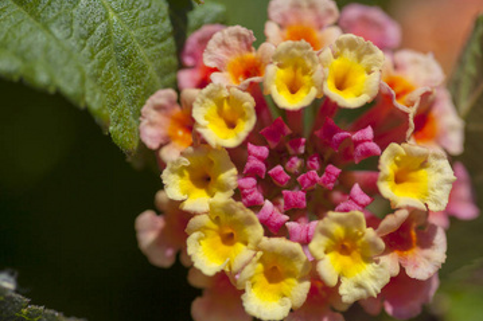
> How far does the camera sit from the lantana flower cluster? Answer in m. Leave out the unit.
0.093
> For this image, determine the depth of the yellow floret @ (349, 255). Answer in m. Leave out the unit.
0.087
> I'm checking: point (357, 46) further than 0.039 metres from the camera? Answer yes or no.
yes
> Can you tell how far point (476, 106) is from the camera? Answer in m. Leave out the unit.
0.105
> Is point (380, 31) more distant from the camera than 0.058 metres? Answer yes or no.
yes
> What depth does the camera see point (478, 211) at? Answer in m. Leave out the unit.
0.106
